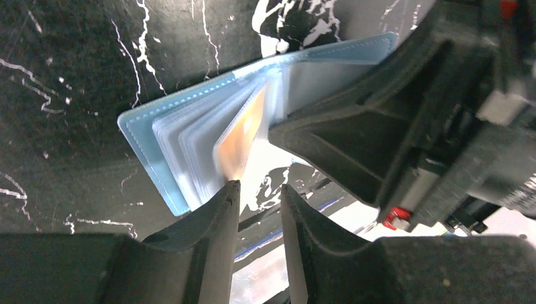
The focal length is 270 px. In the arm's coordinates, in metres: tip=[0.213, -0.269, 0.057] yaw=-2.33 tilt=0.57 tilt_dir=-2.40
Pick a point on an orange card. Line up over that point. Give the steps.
Orange card: pixel (243, 136)
Spot straight below the gripper: (239, 160)
Offset right in the image ≈ 0.006 m
Offset up in the image ≈ 0.013 m
Image right, in the arm's axes = (cos(yaw), sin(yaw)) = (cos(-2.33), sin(-2.33)) = (-0.688, -0.725)
Image up, in the arm's axes = (-sin(yaw), cos(yaw)) = (0.725, -0.688)
Move = offset right · image right + offset up · image up = 0.006 · (-0.688, -0.725) + 0.013 · (0.725, -0.688) = (0.005, -0.013) m
Target = tip + move = (0.213, -0.269) + (0.005, -0.013) = (0.218, -0.282) m
Length of the move = √(0.005² + (-0.013)²) = 0.014 m
Lined up before moving (within 0.02 m)? 0.014 < 0.02, so yes
